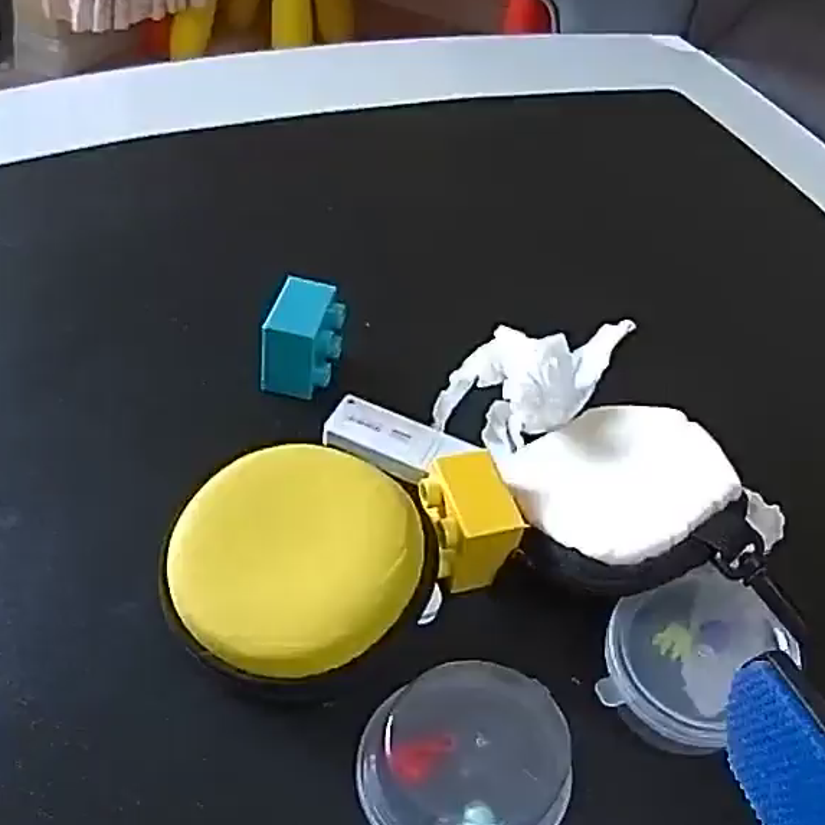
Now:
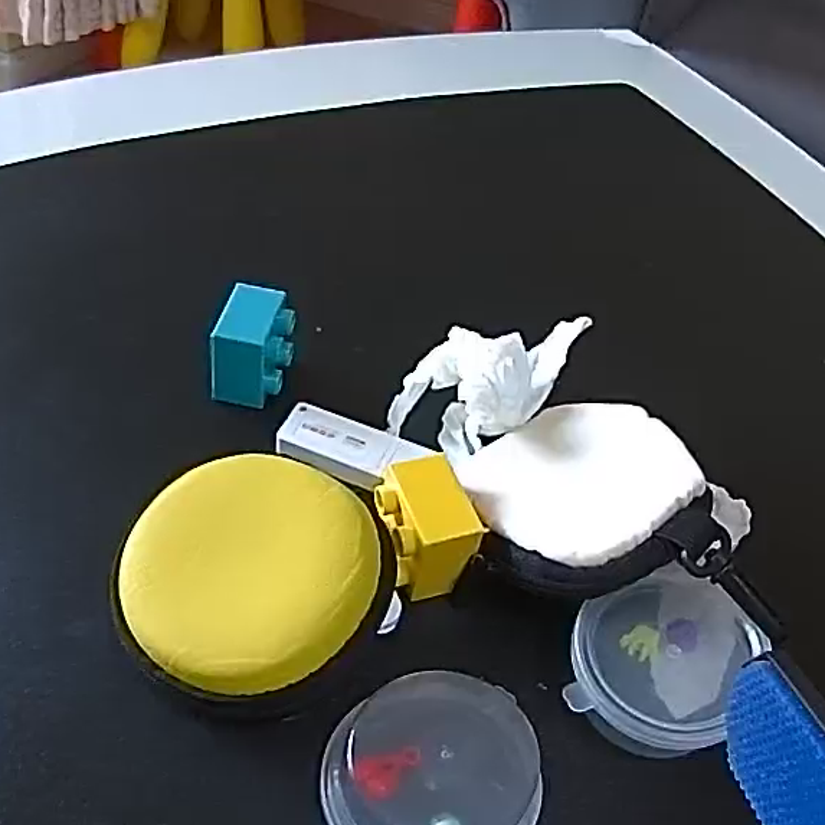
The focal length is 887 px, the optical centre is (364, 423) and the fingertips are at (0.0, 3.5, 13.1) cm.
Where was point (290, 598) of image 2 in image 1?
[334, 585]
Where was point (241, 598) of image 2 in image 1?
[286, 584]
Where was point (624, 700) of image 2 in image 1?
[654, 696]
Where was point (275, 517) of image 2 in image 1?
[322, 506]
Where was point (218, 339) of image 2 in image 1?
[270, 330]
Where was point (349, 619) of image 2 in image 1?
[390, 608]
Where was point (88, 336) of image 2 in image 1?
[139, 323]
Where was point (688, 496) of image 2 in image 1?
[724, 499]
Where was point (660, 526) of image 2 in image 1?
[696, 528]
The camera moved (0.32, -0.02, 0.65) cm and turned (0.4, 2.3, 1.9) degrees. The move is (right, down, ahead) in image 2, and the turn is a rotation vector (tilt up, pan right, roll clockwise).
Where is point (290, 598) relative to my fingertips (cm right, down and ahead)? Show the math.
Match in image 1: (334, 585)
Lens distortion: small
Without the rotation = (334, 585) rotated by (-0.4, -2.3, -1.9) degrees = (304, 593)
Disparity in x = 304 - 290 = 14 px
Pixels from centre = 304 - 364 = -60 px
Depth = (focal length × move right - pixels from centre × move ahead) / disparity = (887 × 0.32 - (-60) × 0.65) / 14 = (283.84 - (-39)) / 14 = 322.84 / 14 = 23.1 cm
Right of the camera = (x - centre x) × depth / focal length = (290 - 364) × 23.1 / 887 = -1.9 cm
Down from the camera = (y - centre y) × depth / focal length = (598 - 423) × 23.1 / 887 = 4.6 cm
Offset = (right, down, depth) - fingertips = (-1.9, 4.6, 23.1) - (0.0, 3.5, 13.1) = (-1.9, 1.1, 10.0) cm
Between the fingers? no
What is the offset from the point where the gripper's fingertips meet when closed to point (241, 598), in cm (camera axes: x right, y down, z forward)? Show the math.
Match in image 1: (286, 584)
Lens distortion: too large to triangulate
Estimated depth ≈ 22.5 cm
Right of the camera = (x - centre x) × depth / focal length = (241 - 364) × 22.5 / 887 = -3.1 cm
Down from the camera = (y - centre y) × depth / focal length = (598 - 423) × 22.5 / 887 = 4.4 cm
Offset = (right, down, depth) - fingertips = (-3.1, 4.4, 22.5) - (0.0, 3.5, 13.1) = (-3.1, 0.9, 9.4) cm
Between the fingers? no
